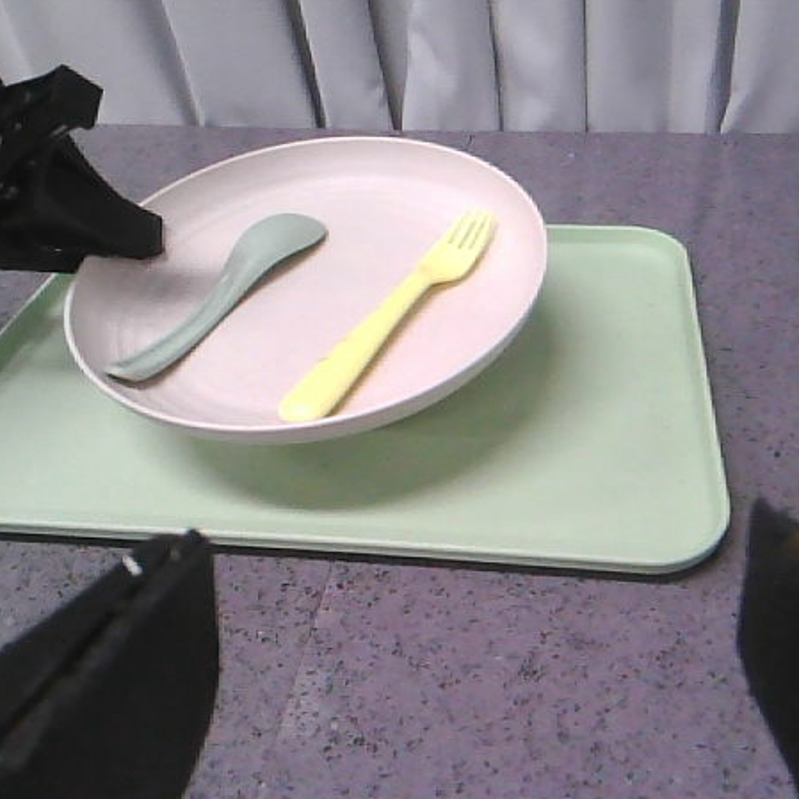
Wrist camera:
Query: If a robot used the grey-green spoon near (280, 237)'s position as its estimate of where the fork near (458, 248) is, which way would that estimate be off in the image, left or right?
Result: left
Query: Which direction, left or right, in the image should the fork near (458, 248) be carried to place it onto the grey-green spoon near (280, 237)?
Result: left
